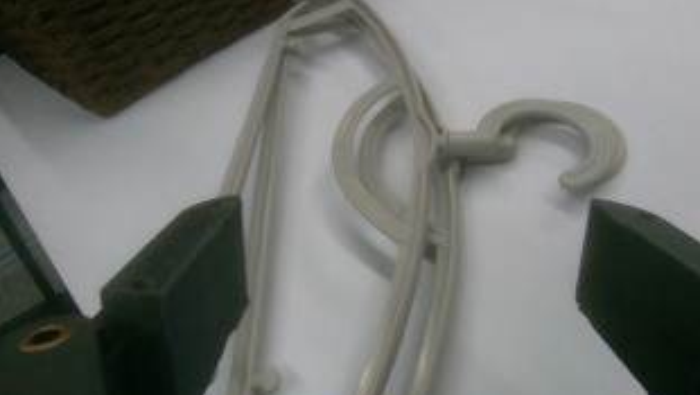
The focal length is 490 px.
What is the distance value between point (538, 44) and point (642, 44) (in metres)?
0.062

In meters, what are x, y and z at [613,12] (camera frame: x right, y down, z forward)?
(0.180, -0.127, 0.327)

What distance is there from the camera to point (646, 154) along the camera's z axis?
0.237m

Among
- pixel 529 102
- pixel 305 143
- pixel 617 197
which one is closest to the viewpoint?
pixel 617 197

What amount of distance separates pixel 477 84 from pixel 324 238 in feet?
0.463

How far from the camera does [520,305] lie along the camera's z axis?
0.650 ft

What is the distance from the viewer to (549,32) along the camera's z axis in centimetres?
32.3

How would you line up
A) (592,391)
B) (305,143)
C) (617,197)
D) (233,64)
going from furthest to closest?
(233,64) → (305,143) → (617,197) → (592,391)

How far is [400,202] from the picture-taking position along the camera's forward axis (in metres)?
0.245

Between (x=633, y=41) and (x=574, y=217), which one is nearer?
(x=574, y=217)

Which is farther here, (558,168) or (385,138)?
(385,138)

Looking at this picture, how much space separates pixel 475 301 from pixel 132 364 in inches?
6.28

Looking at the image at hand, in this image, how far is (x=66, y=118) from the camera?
1.186 ft

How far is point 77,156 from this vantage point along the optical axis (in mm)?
328

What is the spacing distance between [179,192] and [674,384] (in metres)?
0.260

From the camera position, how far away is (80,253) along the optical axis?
26.7 cm

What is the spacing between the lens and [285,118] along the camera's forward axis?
12.34 inches

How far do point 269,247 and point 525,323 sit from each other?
123 mm

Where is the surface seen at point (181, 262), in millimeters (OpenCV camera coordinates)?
(-25, 10, 74)

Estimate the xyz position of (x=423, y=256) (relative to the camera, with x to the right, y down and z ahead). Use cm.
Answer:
(3.1, 2.5, 20.8)

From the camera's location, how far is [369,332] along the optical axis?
0.204 metres

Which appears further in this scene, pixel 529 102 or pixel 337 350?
pixel 529 102

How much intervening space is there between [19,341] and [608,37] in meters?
0.343
